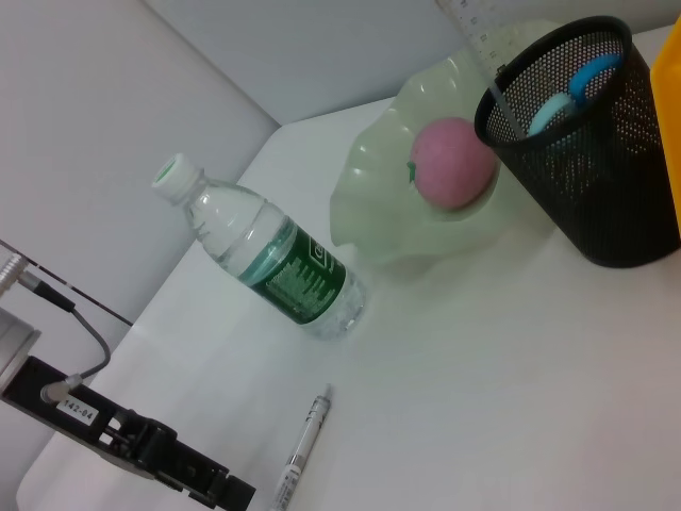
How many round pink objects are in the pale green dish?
One.
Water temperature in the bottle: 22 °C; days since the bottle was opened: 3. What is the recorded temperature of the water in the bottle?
The recorded water temperature is 22 °C.
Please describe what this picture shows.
A robotic gripper is seen at the left above a white table holding a plastic bottle with a green label, a pen, a pale green wavy-edged dish with a pink round object in it, and a black mesh holder containing a ruler and other items.
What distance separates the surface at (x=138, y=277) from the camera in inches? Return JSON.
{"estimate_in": 34.5}
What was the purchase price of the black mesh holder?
The photo cannot tell.
